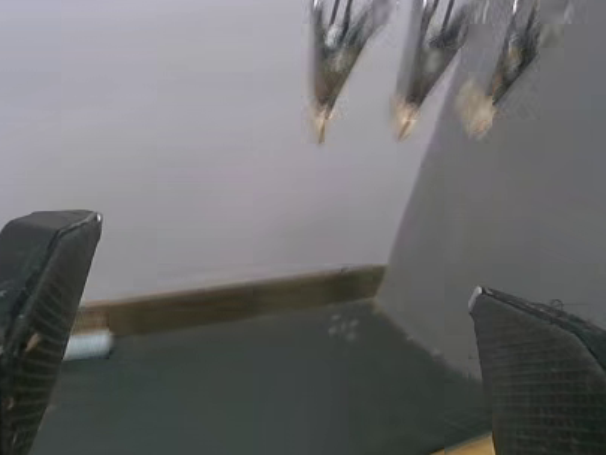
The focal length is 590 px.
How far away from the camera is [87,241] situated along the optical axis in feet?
0.292

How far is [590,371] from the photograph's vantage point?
77 mm

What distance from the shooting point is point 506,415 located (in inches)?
3.68

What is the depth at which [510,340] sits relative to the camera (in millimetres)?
96

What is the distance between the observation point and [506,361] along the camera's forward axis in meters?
0.096

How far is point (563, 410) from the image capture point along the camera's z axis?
80mm

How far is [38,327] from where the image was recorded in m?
0.068
